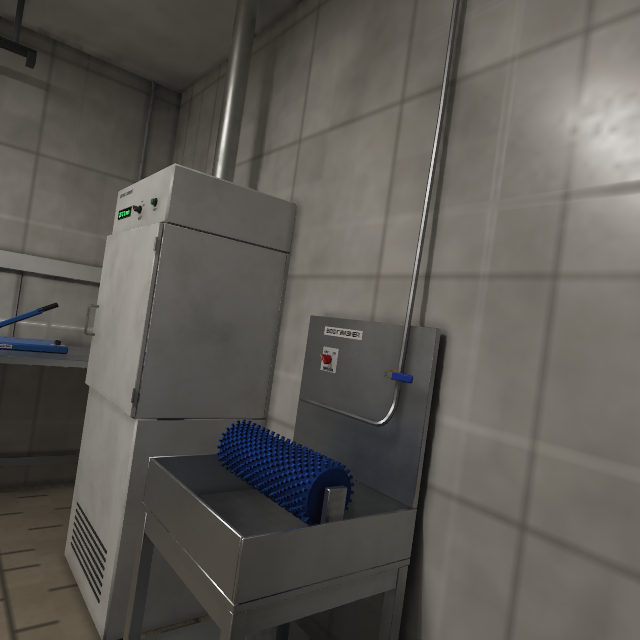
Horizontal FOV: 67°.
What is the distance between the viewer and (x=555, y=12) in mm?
1242

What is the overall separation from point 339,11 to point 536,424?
1.797 meters

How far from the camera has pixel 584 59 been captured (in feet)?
3.831

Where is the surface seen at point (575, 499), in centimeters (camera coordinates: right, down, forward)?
(56.1, 39.4, 106.3)

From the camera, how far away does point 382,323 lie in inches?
60.37

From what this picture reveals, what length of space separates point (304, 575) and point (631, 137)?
1.232 metres

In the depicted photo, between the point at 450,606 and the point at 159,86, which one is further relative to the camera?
the point at 159,86

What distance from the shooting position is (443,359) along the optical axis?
1382mm

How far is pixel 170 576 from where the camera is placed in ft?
6.009

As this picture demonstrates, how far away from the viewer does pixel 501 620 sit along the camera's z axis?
45.62 inches

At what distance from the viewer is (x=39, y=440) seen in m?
2.997

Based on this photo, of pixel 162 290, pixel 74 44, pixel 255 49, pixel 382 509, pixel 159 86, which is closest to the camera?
pixel 382 509

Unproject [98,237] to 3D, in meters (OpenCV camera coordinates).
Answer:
(-1.428, -0.532, 3.123)

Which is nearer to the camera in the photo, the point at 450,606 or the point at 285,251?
the point at 450,606

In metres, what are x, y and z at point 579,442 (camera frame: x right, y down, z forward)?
(0.574, 0.271, 1.071)

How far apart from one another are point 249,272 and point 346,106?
2.461 ft

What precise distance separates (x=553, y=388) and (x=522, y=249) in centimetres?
35.6

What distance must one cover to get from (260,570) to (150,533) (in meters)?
0.528

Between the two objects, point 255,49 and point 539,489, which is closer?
point 539,489

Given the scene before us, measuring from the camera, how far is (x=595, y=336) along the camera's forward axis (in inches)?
42.19

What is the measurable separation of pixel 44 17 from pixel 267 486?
2.871m

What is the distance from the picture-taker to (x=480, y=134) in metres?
1.377

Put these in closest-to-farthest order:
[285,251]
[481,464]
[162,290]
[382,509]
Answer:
[481,464], [382,509], [162,290], [285,251]
